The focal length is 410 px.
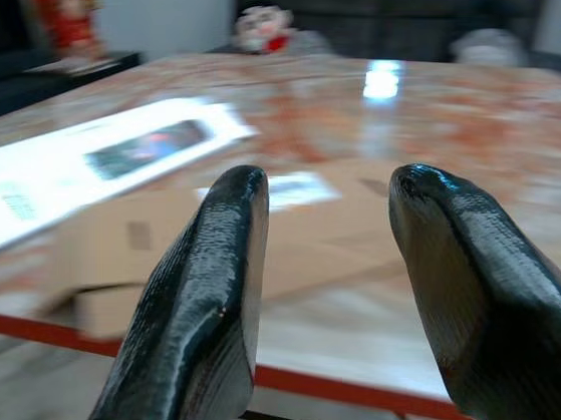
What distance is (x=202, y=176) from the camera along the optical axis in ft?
1.250

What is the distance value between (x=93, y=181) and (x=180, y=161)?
3.31 inches

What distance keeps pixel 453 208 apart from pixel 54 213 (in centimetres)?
31.4

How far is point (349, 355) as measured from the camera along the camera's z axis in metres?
0.207

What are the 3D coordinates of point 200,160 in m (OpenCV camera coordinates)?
(-0.082, -0.050, 0.412)

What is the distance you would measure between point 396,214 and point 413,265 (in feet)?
0.047

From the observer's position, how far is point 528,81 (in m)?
0.830

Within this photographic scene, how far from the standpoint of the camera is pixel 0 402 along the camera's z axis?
926 mm

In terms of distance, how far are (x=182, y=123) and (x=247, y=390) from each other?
1.282 ft

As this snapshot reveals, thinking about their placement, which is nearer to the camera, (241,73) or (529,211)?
(529,211)

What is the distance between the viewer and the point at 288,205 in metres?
0.315

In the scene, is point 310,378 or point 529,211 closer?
point 310,378

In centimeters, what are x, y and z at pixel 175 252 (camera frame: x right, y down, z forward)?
(-1.7, 0.7, 6.4)

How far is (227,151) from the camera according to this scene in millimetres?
434

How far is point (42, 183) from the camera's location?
0.319 m

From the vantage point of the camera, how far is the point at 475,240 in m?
0.064

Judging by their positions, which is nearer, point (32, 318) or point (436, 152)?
point (32, 318)
